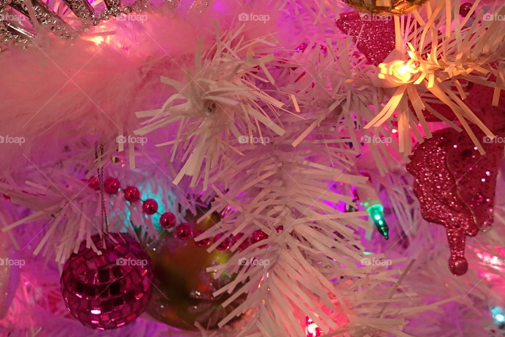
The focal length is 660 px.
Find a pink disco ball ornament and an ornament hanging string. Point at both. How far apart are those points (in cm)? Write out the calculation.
Pink disco ball ornament: at (107, 282), depth ≈ 33.9 cm
Ornament hanging string: at (101, 190), depth ≈ 33.9 cm
Difference across the image ≈ 4.7 cm
Depth difference = 33.9 - 33.9 = 0.0 cm
Total distance = √(difference across the image² + depth difference²) = √(4.7² + 0.0²) = 4.7 cm
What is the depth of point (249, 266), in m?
0.293
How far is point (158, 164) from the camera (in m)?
0.340
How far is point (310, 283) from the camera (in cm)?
27.5
